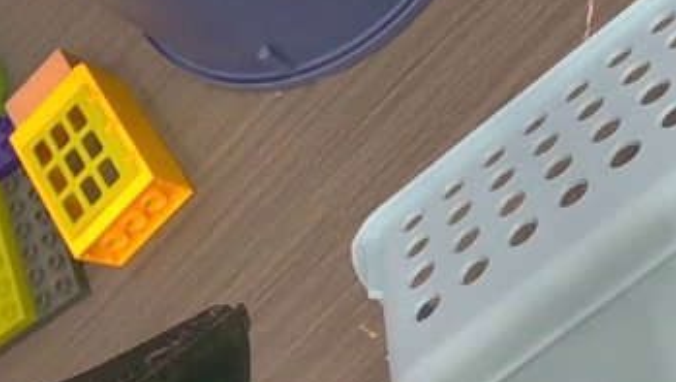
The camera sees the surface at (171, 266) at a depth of 19.2in.
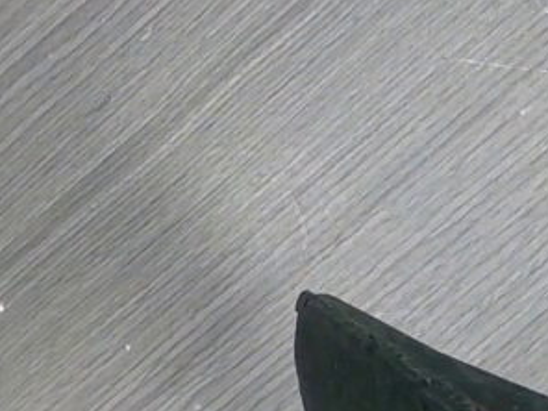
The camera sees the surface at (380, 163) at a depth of 10.9in.
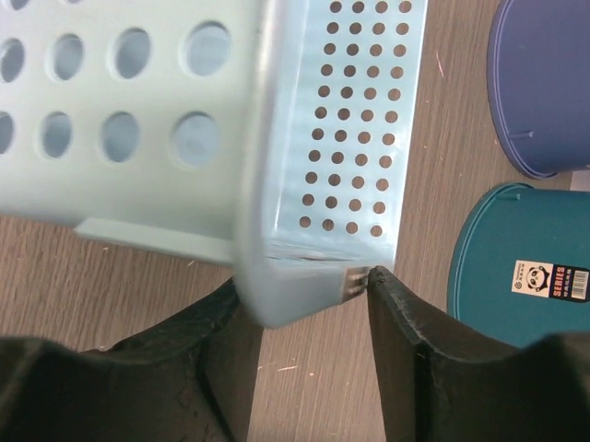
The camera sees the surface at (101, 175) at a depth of 2.9in.
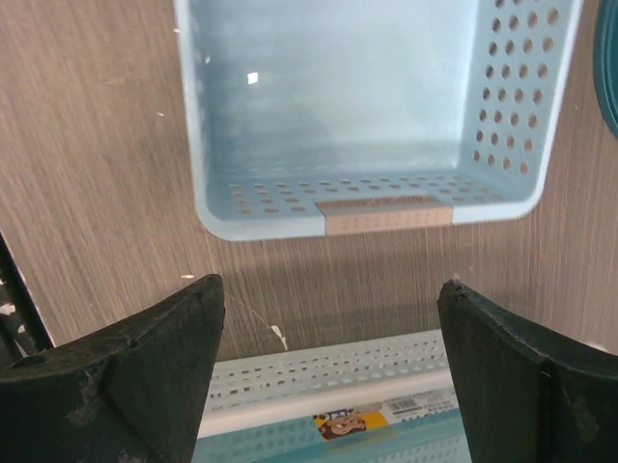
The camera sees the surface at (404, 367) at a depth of 11.2in.
